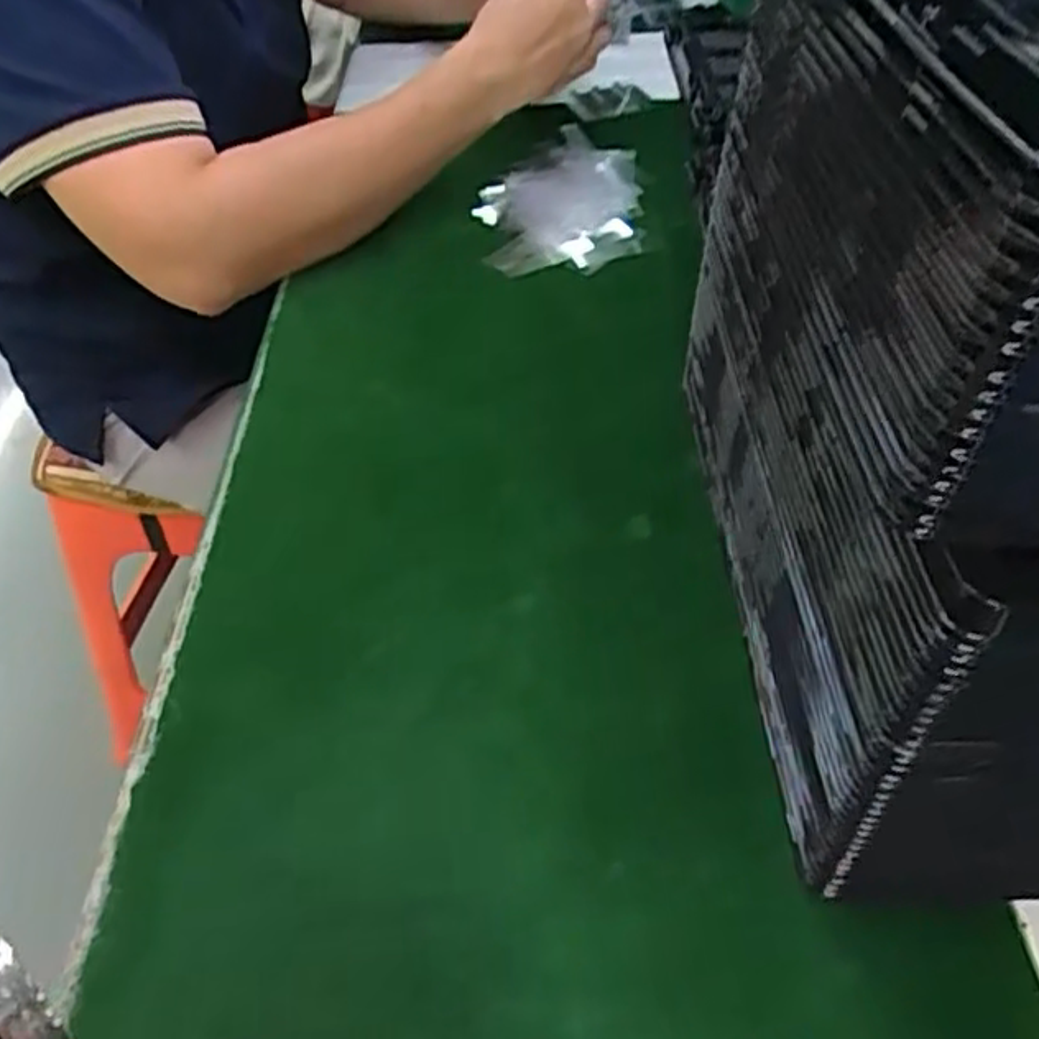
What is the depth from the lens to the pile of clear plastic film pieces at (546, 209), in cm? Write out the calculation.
Edges: (471, 211), (641, 210)
Actual size parallel to the image plane ≈ 11.6 cm
Size in pixels = √((641 − 471)² + (211 − 210)²) = 170 px
Focal length ≈ 970 px
Depth = focal length × actual size / size in pixels = 970 × 11.6 / 170 = 66.2 cm
